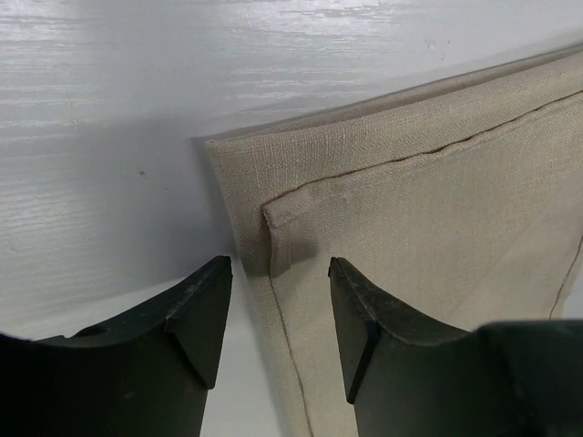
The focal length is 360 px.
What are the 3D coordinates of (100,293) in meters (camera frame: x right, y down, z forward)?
(-0.076, 0.027, 0.139)

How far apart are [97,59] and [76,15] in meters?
0.01

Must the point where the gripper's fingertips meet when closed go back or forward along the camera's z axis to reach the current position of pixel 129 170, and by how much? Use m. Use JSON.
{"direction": "back", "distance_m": 0.029}

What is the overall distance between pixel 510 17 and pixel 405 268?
0.12 m

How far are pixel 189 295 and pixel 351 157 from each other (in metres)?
0.08

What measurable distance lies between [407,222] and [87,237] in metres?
0.14

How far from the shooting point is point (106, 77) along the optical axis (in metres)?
0.11

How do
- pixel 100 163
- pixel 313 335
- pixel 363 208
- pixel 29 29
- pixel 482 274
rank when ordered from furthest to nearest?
pixel 482 274 → pixel 313 335 → pixel 363 208 → pixel 100 163 → pixel 29 29

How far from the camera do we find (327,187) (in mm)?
147

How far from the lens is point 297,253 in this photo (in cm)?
15.9

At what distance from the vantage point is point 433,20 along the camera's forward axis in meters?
0.14

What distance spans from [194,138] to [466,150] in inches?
4.92

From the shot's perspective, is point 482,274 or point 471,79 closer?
point 471,79

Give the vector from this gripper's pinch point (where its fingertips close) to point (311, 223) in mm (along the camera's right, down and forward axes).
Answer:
(14, -16, 4)

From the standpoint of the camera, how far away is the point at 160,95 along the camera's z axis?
4.46 inches

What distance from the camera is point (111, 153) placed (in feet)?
0.38

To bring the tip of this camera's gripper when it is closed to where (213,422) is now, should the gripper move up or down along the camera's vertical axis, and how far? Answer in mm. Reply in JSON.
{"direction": "down", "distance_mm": 99}

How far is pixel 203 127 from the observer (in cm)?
12.3

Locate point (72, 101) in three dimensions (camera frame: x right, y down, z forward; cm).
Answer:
(-6.6, -3.7, 10.5)

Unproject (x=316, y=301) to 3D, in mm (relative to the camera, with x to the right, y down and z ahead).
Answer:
(11, 39, 180)

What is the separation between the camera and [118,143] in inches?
4.55

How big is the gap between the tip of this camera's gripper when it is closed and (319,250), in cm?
2.3

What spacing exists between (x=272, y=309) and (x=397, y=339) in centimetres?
11.4

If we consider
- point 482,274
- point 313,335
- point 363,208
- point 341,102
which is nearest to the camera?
point 341,102

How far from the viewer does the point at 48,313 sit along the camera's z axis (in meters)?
0.14

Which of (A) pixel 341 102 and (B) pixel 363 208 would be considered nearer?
(A) pixel 341 102

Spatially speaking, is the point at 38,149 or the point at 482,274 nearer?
the point at 38,149
